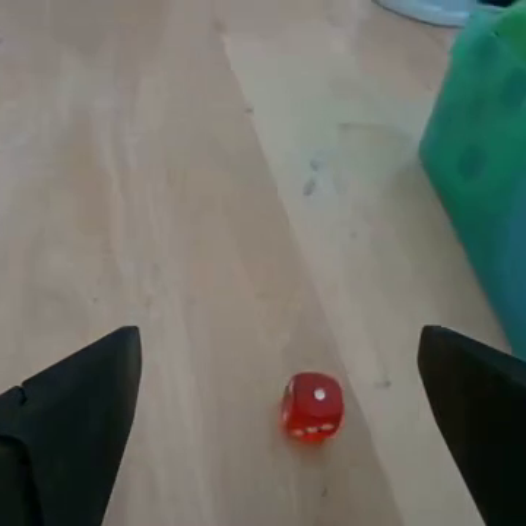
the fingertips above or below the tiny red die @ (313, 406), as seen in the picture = Above
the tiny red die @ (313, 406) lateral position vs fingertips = Right by 1 centimetre
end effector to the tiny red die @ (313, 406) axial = 1 centimetre
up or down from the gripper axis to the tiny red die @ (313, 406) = Down
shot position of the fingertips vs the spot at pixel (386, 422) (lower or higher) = Higher
